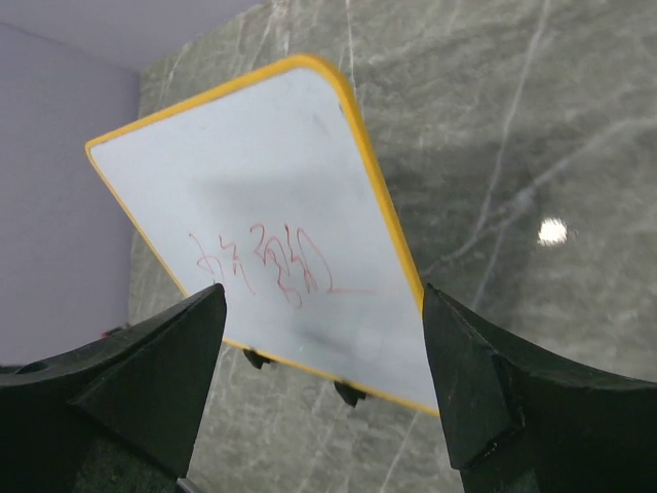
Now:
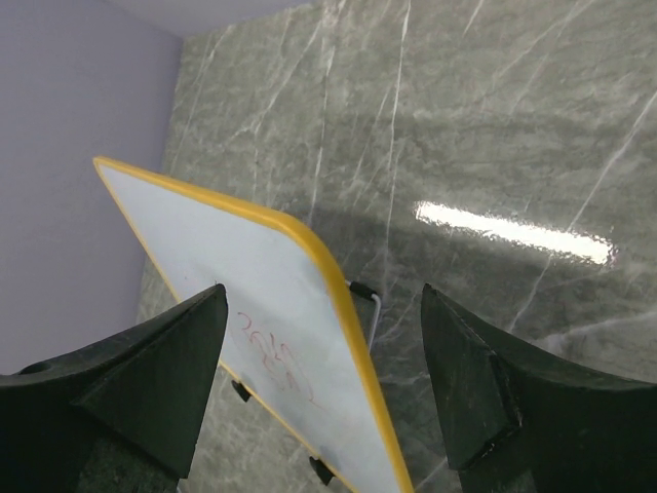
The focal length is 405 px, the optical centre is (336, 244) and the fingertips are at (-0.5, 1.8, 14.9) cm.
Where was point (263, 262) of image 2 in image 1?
[278, 125]
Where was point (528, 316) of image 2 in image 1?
[499, 185]
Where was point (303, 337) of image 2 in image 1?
[322, 196]
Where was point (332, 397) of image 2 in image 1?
[352, 258]
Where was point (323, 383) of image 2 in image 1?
[343, 245]
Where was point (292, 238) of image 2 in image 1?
[308, 68]
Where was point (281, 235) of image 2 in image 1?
[297, 72]
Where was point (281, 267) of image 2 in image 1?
[297, 114]
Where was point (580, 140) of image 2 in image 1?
[506, 35]
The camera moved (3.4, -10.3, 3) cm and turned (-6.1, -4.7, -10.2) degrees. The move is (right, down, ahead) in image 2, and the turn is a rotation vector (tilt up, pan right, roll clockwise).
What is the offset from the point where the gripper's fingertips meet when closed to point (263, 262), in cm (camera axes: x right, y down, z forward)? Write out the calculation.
Match in image 1: (278, 125)
Lens distortion: small
Corrected for the turn = (278, 125) rotated by (6.1, 4.7, 10.2) degrees = (336, 72)
Parallax in y = 72 - 262 = -190 px
Pixels from centre = 72 - 244 = -172 px
Depth = (focal length * move down - pixels from centre * move ahead) / parallax = (405 * (-10.3) - (-172) * 3) / (-190) = (-4171.5 - (-516)) / (-190) = -3655.5 / (-190) = 19.2 cm
Right of the camera = (x - centre x) * depth / focal length = (263 - 336) * 19.2 / 405 = -3.5 cm
Down from the camera = (y - centre y) * depth / focal length = (262 - 244) * 19.2 / 405 = 0.9 cm
Offset = (right, down, depth) - fingertips = (-3.5, 0.9, 19.2) - (-0.5, 1.8, 14.9) = (-3.0, -0.9, 4.3) cm
Between the fingers? no
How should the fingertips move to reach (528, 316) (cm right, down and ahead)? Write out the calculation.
Match in image 1: (499, 185)
Lens distortion: small
Corrected for the turn = (499, 185) rotated by (6.1, 4.7, 10.2) degrees = (555, 172)
Parallax in y = 172 - 316 = -144 px
Pixels from centre = 172 - 244 = -72 px
Depth = (focal length * move down - pixels from centre * move ahead) / parallax = (405 * (-10.3) - (-72) * 3) / (-144) = (-4171.5 - (-216)) / (-144) = -3955.5 / (-144) = 27.5 cm
Right of the camera = (x - centre x) * depth / focal length = (528 - 336) * 27.5 / 405 = 13.0 cm
Down from the camera = (y - centre y) * depth / focal length = (316 - 244) * 27.5 / 405 = 4.9 cm
Offset = (right, down, depth) - fingertips = (13.0, 4.9, 27.5) - (-0.5, 1.8, 14.9) = (13.5, 3.1, 12.6) cm
Between the fingers? no
